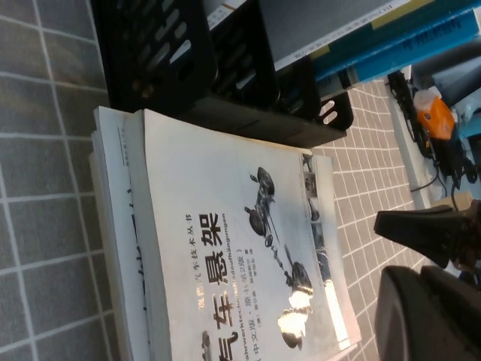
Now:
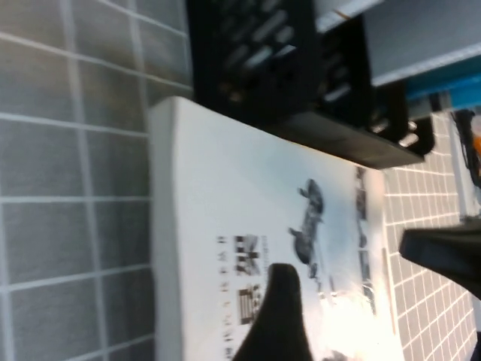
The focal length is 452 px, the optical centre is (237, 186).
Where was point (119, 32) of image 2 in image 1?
[25, 46]
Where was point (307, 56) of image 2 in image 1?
[200, 47]
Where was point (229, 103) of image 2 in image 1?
[142, 99]
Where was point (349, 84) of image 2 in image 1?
[255, 71]
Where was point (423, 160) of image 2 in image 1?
[346, 135]
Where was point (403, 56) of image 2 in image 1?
[296, 39]
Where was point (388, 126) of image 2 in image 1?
[302, 106]
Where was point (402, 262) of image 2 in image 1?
[350, 234]
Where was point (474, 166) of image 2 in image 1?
[421, 139]
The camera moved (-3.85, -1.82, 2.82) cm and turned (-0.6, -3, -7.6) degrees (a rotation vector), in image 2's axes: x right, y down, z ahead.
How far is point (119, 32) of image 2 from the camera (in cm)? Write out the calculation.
Match in image 1: (25, 46)
Lens distortion: small
With the camera's turn undone = (25, 46) rotated by (0.6, 3, 7.6) degrees = (73, 19)
Disparity in x = 73 - 119 = -46 px
Pixels from centre = 73 - 237 = -164 px
Depth = (focal length * move right - pixels from centre * move ahead) / disparity = (452 * (-3.85) - (-164) * 2.82) / (-46) = (-1740.2 - (-462.48)) / (-46) = -1277.72 / (-46) = 27.8 cm
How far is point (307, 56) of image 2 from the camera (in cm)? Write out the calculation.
Match in image 1: (200, 47)
Lens distortion: small
With the camera's turn undone = (200, 47) rotated by (0.6, 3, 7.6) degrees = (243, 40)
Disparity in x = 243 - 307 = -64 px
Pixels from centre = 243 - 237 = 6 px
Depth = (focal length * move right - pixels from centre * move ahead) / disparity = (452 * (-3.85) - 6 * 2.82) / (-64) = (-1740.2 - 16.92) / (-64) = -1757.12 / (-64) = 27.5 cm
